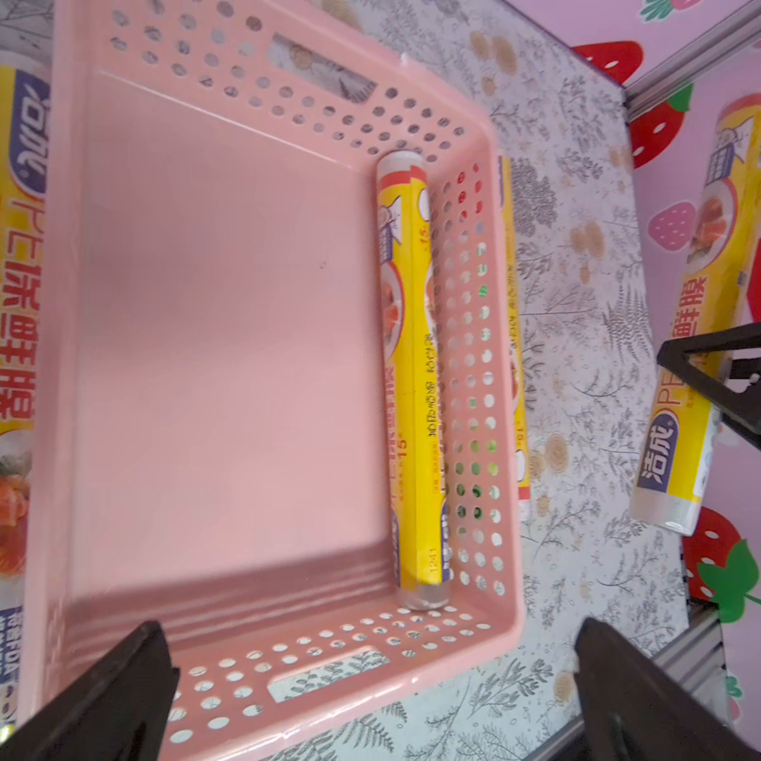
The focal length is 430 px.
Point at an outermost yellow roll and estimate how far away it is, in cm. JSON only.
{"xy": [684, 421], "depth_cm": 29.2}
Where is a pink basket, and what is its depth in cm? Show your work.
Pixel: (211, 521)
Opposite edges: (41, 370), (519, 391)
Size in the image = √((519 − 41)² + (391 − 370)²) = 478 px
Physical size ≈ 25.3 cm
Distance from the camera = focal length × physical size / size in the image = 430 × 25.3 / 478 = 22.8 cm
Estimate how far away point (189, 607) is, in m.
0.239
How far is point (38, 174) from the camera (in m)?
0.192
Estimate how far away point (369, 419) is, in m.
0.315
